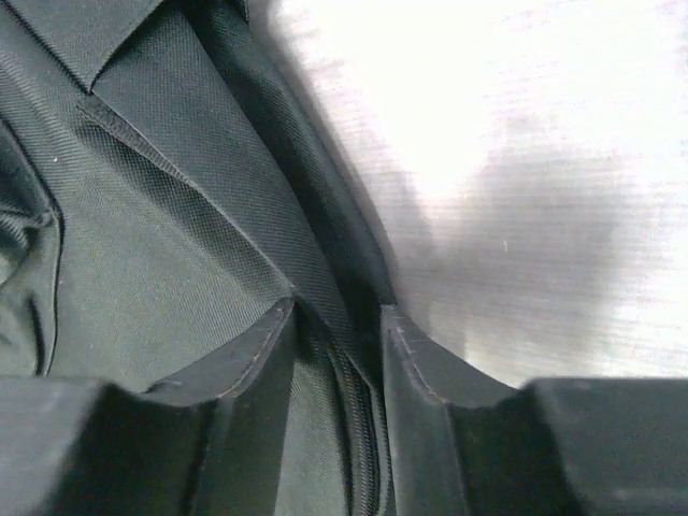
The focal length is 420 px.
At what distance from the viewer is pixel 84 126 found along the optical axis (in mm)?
152

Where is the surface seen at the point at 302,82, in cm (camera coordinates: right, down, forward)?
(-1.7, -6.8, 16.3)

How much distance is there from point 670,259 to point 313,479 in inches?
5.55

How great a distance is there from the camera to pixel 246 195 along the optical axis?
0.439ft

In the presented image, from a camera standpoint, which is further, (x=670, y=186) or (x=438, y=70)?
(x=438, y=70)

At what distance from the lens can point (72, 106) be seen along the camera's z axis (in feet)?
0.481

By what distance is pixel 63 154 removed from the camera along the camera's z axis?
0.580ft

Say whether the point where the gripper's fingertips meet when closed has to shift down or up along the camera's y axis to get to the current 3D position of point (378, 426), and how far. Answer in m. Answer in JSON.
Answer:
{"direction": "down", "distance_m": 0.041}

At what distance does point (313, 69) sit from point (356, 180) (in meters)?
0.046

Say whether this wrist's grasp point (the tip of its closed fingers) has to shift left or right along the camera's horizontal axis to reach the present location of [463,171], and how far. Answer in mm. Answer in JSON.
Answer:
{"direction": "right", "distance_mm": 40}

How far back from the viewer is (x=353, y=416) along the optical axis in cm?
14.4

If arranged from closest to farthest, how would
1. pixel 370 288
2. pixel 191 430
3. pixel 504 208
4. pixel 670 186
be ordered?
pixel 191 430 < pixel 670 186 < pixel 504 208 < pixel 370 288

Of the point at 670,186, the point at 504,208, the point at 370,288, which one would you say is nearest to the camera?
the point at 670,186

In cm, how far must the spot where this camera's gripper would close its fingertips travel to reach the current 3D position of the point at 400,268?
2.7

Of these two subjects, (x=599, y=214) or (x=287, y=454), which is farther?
(x=287, y=454)

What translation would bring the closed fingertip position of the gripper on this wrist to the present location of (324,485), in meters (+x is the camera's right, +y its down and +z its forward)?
(-0.005, 0.070, 0.011)

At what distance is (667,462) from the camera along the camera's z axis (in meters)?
0.030

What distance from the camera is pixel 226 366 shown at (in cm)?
8.5

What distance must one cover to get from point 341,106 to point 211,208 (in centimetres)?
6.0

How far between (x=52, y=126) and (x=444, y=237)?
16.2cm

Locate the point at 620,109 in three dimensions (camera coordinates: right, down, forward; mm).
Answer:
(68, -37, 103)

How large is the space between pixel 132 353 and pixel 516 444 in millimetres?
211

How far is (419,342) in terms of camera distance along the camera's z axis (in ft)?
0.330

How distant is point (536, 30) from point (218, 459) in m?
0.123

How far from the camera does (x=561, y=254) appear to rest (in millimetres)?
119

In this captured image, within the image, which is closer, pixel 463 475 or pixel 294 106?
pixel 463 475

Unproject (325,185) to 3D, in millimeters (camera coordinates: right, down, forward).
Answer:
(-7, -25, 147)
